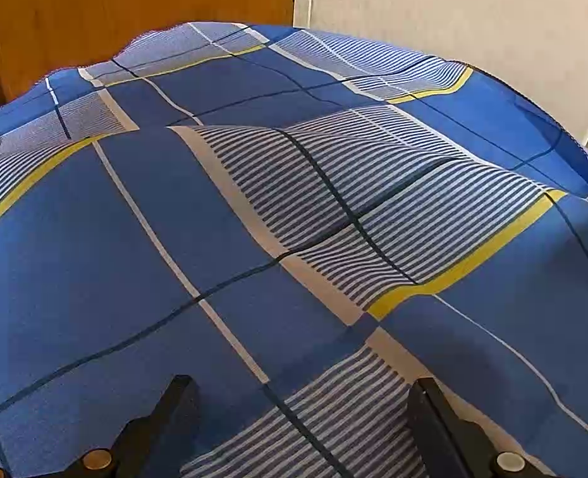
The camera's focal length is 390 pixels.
Query: Compute the depth of the point at (573, 404) in camera coordinates. Answer in mm. A rough figure will do. Number only.
Result: 105
Query: Compute the depth of the point at (397, 178) in camera coordinates. Answer in mm. A rough figure will do. Number only.
Result: 175
Query: Compute the depth of the point at (439, 333) in camera coordinates. Answer in mm. A rough figure will do. Number only.
Result: 130
